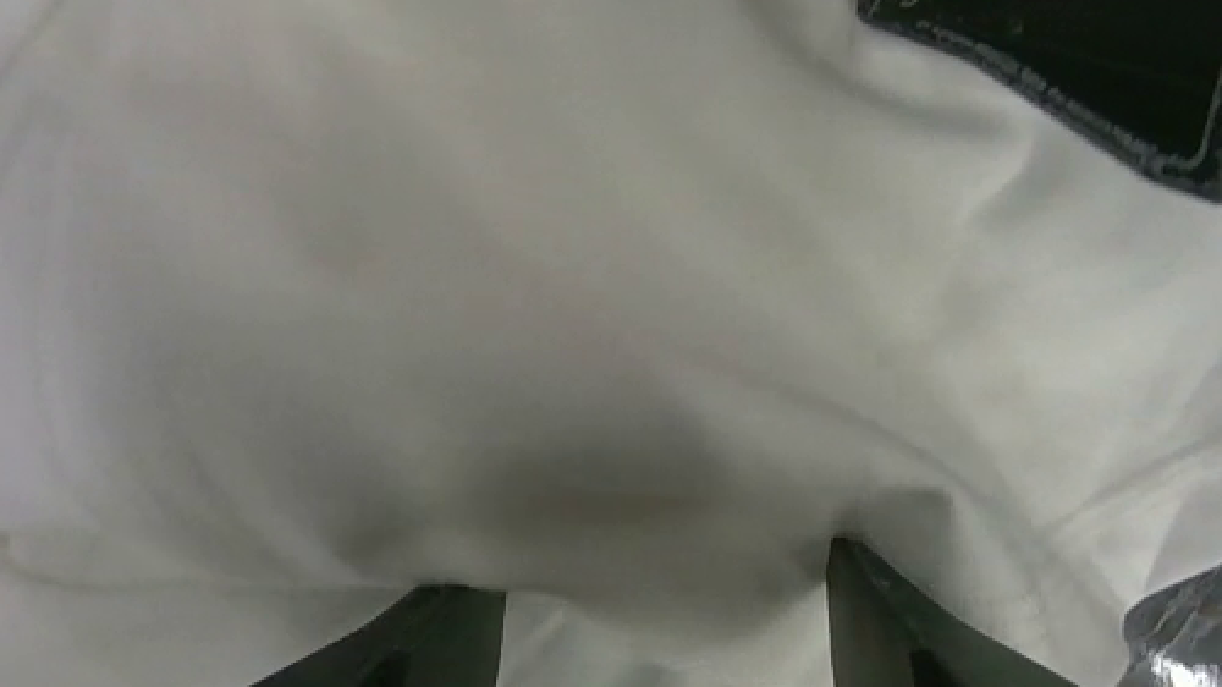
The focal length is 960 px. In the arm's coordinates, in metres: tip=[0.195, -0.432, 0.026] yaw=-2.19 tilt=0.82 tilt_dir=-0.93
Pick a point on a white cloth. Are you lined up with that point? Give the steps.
White cloth: pixel (370, 228)
Going straight down, the gripper lands at: (657, 566)
Error right in the picture ≈ -0.042 m
Error up in the picture ≈ 0.051 m
Picture right, in the arm's axes = (cos(yaw), sin(yaw)) = (cos(-2.19), sin(-2.19)) = (-0.580, -0.814)
Picture up, in the arm's axes = (-sin(yaw), cos(yaw)) = (0.814, -0.580)
Move = error right × picture right + error up × picture up = -0.042 × (-0.580, -0.814) + 0.051 × (0.814, -0.580) = (0.066, 0.005) m
Goal = tip + move = (0.195, -0.432) + (0.066, 0.005) = (0.261, -0.427) m
Length of the move = √(0.066² + 0.005²) = 0.066 m
Lined up (within 0.02 m)? 0.066 ≥ 0.02, so no
